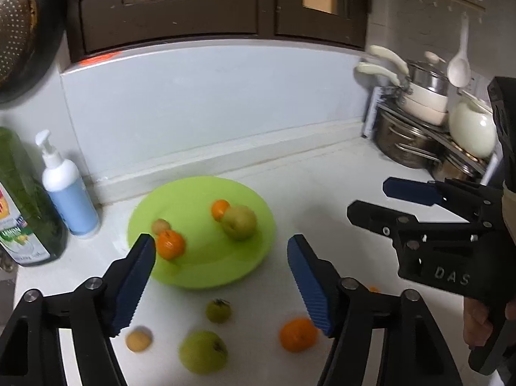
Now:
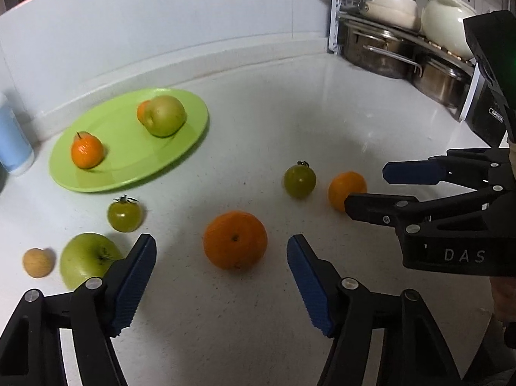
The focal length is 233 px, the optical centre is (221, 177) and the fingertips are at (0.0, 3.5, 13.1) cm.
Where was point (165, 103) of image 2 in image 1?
[243, 216]
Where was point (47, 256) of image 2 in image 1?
[144, 333]
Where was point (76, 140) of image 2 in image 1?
[161, 235]
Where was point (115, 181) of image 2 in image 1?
[201, 280]
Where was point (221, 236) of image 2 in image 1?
[293, 336]
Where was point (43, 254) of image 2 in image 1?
[141, 332]
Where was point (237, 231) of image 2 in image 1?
[304, 333]
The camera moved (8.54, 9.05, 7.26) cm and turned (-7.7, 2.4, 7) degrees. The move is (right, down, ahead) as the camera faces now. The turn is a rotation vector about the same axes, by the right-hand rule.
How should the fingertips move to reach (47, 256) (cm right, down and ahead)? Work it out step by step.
Match in image 1: (144, 333)
Lens distortion: too large to triangulate
Depth ≈ 15.7 cm
Right of the camera ≈ -15.6 cm
Down from the camera ≈ 7.1 cm
From the fingertips = (right, down, depth) − fingertips = (-15.6, 7.1, 15.7) − (0.0, 3.5, 13.1) = (-15.6, 3.6, 2.6) cm
Between the fingers? no
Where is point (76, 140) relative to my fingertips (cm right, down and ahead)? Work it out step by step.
Match in image 1: (161, 235)
Lens distortion: too large to triangulate
Depth ≈ 22.9 cm
Right of the camera ≈ -16.7 cm
Down from the camera ≈ -4.3 cm
From the fingertips = (right, down, depth) − fingertips = (-16.7, -4.3, 22.9) − (0.0, 3.5, 13.1) = (-16.7, -7.8, 9.8) cm
Between the fingers? no
